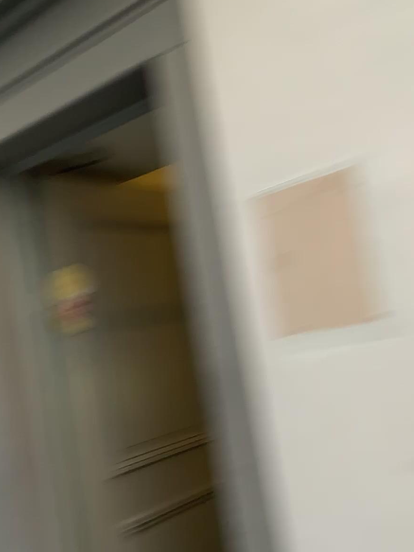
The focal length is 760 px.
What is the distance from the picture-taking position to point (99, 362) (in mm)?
3130

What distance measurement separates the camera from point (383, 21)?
1504 millimetres

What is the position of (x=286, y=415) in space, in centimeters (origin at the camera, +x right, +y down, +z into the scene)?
(18, 32, 173)

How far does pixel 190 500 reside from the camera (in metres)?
3.48

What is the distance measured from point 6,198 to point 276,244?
1530 millimetres

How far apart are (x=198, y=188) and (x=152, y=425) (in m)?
1.69

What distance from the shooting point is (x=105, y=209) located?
3.33m

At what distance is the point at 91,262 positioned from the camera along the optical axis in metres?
3.21

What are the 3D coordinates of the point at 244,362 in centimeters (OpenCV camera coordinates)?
(9, 21, 181)

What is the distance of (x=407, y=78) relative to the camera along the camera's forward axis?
148 cm

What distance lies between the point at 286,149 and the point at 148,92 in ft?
1.88

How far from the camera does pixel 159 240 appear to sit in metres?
3.64

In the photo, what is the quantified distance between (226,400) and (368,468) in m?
0.42

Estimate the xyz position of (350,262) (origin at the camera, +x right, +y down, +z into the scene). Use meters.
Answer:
(0.30, -0.03, 1.59)

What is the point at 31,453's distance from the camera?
9.22 feet

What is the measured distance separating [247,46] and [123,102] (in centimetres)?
59

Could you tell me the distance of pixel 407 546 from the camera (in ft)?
5.00
